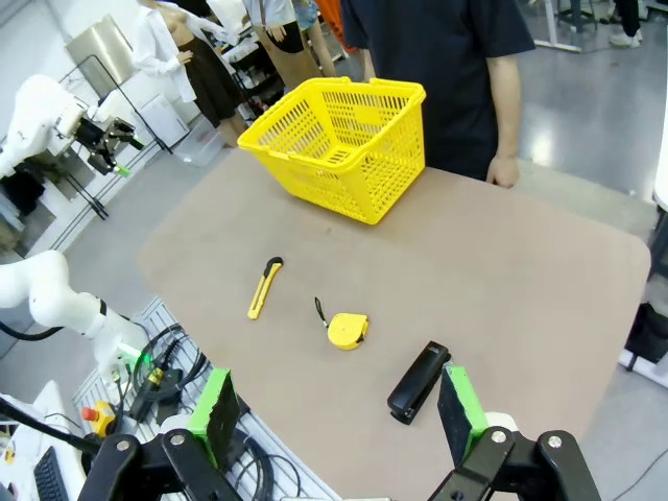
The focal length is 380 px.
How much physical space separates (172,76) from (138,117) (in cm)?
206.3

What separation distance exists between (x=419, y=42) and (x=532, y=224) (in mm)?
467

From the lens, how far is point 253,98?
310.3 centimetres

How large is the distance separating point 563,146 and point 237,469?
2263mm

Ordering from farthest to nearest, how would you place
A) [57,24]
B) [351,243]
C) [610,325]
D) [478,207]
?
[57,24] → [351,243] → [478,207] → [610,325]

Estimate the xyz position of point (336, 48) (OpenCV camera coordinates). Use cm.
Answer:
(2.5, -205.9, 332.0)

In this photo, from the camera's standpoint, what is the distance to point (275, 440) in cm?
69.5

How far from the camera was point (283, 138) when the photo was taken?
0.855 meters

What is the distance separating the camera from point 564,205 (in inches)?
65.62

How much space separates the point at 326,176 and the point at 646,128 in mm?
2356

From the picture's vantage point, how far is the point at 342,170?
0.582 m

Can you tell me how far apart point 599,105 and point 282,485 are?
2.751 metres

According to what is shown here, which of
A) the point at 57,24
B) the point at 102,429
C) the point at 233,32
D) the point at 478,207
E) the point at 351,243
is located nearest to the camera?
the point at 478,207

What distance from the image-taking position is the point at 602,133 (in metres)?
1.832

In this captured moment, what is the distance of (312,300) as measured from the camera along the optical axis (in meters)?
0.691

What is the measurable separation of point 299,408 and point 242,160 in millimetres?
821

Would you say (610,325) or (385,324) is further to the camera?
(385,324)

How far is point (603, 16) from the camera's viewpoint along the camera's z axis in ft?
8.218

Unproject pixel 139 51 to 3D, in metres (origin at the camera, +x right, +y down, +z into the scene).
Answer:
(-1.133, -1.204, 1.763)

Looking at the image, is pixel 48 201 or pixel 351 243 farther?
pixel 48 201

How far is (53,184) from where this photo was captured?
318.9 centimetres

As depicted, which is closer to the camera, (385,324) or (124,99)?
(385,324)

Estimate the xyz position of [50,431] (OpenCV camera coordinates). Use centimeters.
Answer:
(-50.7, 30.9, 48.6)
